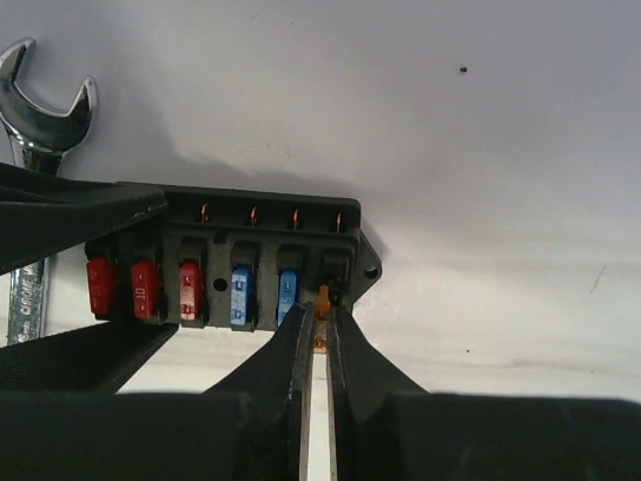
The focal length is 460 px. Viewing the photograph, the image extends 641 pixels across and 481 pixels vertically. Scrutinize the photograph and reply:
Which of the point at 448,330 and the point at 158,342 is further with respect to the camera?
the point at 448,330

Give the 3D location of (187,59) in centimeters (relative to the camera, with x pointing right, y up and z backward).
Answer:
(-4.5, 6.1, -15.9)

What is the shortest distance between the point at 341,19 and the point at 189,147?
69 mm

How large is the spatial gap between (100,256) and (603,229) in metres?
0.184

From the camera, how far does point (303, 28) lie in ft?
0.503

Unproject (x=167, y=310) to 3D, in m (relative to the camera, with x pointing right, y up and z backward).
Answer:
(-0.054, -0.025, -0.164)

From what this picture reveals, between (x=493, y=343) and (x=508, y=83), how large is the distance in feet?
0.355

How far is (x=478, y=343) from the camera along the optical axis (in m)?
0.200

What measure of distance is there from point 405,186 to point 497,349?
0.087 meters

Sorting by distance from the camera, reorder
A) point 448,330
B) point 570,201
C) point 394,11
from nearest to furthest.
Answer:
point 394,11, point 570,201, point 448,330

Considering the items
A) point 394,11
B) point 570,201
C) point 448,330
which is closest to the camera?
point 394,11

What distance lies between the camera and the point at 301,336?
10.9 cm

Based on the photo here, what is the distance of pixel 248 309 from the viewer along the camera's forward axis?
0.520 feet

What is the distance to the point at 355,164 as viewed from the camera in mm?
171

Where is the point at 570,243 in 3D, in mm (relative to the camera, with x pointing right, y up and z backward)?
(98, -1, -179)

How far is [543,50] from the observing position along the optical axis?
0.151 meters

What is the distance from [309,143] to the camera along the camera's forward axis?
168mm

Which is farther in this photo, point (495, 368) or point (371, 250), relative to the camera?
point (495, 368)

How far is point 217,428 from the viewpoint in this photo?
32 mm

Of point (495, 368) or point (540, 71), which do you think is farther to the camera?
point (495, 368)

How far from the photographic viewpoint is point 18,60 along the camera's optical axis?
16.1cm

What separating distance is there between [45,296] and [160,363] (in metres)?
0.057

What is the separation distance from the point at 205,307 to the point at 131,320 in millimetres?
28
